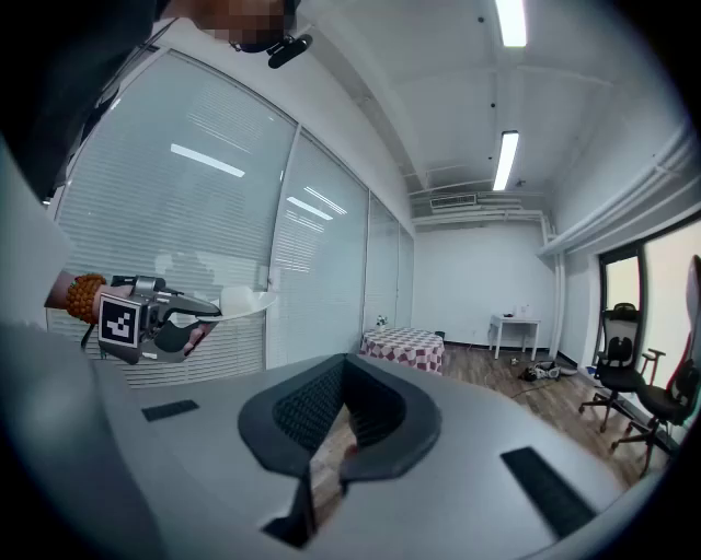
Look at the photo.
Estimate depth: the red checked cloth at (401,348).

The camera is 1253 millimeters from the red checked cloth at (401,348).

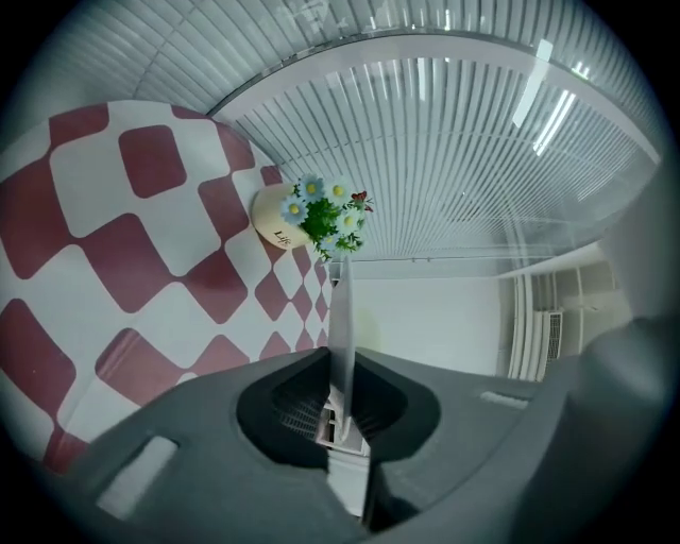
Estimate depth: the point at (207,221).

The camera is 169 millimeters from the point at (207,221).

